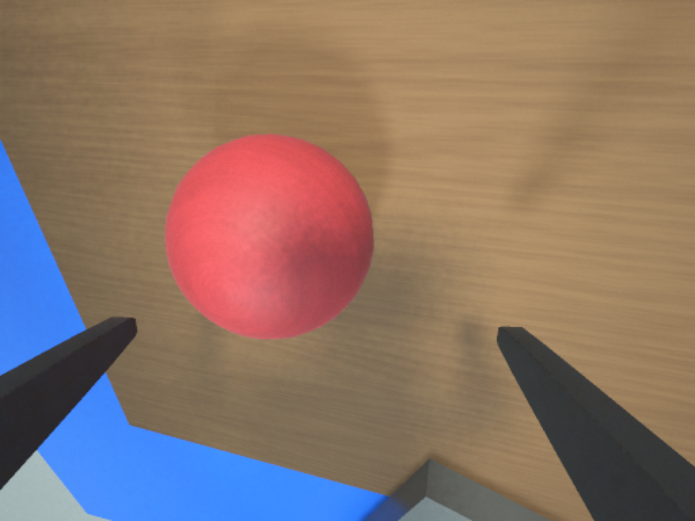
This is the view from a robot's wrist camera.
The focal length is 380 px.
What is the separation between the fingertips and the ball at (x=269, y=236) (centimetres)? Around 3.3 centimetres.
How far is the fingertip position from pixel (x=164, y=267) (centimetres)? Around 12.1 centimetres.
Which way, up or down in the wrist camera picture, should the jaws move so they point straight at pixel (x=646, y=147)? Up.
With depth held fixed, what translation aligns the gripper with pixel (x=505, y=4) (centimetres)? Right: 5.4 centimetres and up: 9.0 centimetres.
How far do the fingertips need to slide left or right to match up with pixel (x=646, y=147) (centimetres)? Right: 10.0 centimetres.
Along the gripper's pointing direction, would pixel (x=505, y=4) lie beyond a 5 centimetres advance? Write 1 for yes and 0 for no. 0
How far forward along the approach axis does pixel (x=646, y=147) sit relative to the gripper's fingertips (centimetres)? Around 2.2 centimetres.
